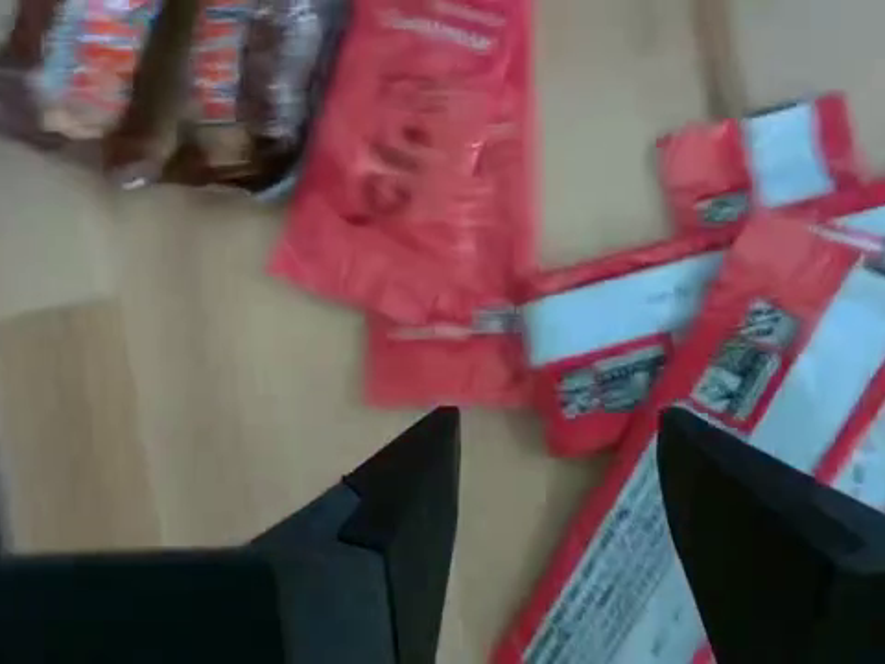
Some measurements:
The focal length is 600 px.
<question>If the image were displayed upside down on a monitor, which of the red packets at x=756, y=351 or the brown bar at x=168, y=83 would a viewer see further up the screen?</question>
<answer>the red packets</answer>
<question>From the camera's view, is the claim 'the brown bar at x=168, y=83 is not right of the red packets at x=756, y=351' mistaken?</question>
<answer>no</answer>
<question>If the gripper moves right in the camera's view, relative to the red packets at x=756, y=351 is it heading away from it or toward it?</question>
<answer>toward it</answer>
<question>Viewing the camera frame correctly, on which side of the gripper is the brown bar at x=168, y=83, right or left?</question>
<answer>left</answer>
